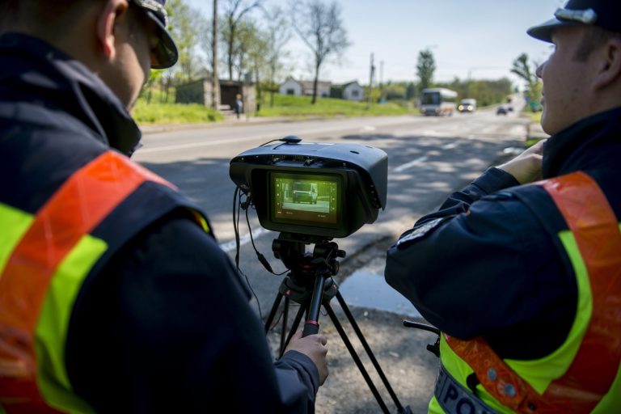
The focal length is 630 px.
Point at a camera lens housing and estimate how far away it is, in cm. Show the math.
Pixel: (313, 185)
Edges: (230, 177), (386, 190)
Size in the image = √((386 − 230)² + (190 − 177)²) = 157 px
Physical size ≈ 26.9 cm
Distance from the camera = focal length × physical size / size in the image = 630 × 26.9 / 157 = 107.9 cm
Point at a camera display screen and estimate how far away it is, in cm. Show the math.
Pixel: (305, 199)
Edges: (269, 194), (340, 203)
Size in the image = √((340 − 269)² + (203 − 194)²) = 72 px
Physical size ≈ 12.5 cm
Distance from the camera = focal length × physical size / size in the image = 630 × 12.5 / 72 = 109.4 cm
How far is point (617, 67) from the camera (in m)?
0.764
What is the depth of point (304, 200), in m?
1.113
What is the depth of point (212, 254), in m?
0.666
